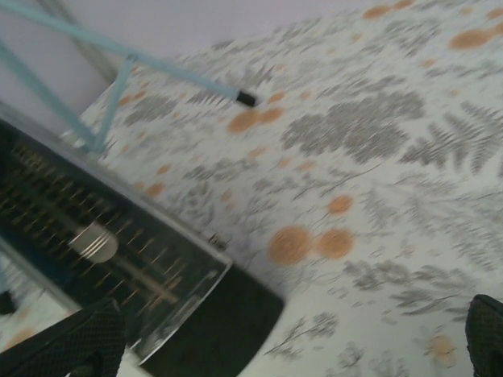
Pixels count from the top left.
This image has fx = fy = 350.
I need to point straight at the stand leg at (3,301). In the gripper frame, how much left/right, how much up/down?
left: 314 mm, then down: 186 mm

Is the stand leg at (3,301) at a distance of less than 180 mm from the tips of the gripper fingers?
no

